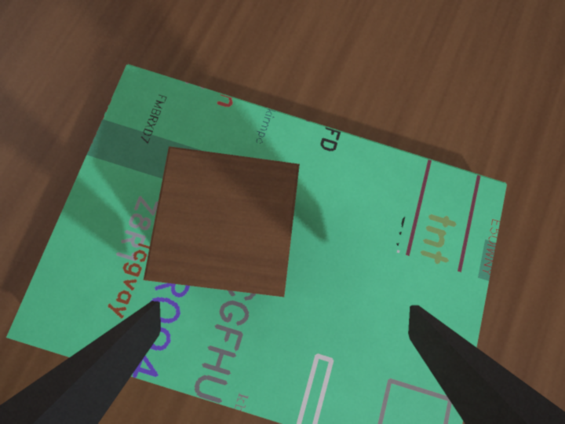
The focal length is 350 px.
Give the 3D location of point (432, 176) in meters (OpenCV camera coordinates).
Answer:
(0.069, -0.016, 0.163)

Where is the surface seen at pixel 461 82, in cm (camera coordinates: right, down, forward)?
(9.7, -7.0, 19.2)

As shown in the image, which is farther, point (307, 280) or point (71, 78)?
point (71, 78)

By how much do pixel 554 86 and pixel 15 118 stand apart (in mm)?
282

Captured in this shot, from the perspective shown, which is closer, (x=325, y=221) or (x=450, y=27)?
(x=325, y=221)

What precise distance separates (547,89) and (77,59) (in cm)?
25.1

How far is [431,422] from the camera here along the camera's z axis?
14.3 cm

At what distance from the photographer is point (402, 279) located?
153 millimetres

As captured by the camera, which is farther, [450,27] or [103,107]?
[450,27]

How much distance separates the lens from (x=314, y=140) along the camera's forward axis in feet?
0.532

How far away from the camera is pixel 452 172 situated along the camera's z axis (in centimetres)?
16.3

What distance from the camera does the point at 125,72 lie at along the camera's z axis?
0.534 feet

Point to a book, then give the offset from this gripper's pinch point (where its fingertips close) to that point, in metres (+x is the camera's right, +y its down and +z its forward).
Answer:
(340,271), offset (0.024, -0.010, 0.033)

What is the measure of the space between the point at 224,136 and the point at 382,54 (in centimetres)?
10.0

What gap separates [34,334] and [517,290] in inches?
8.48

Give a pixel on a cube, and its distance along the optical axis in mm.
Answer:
(224, 222), 110 mm

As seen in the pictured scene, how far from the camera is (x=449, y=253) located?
156 mm

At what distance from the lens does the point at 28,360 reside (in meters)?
0.154

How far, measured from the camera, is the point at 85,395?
2.96 inches
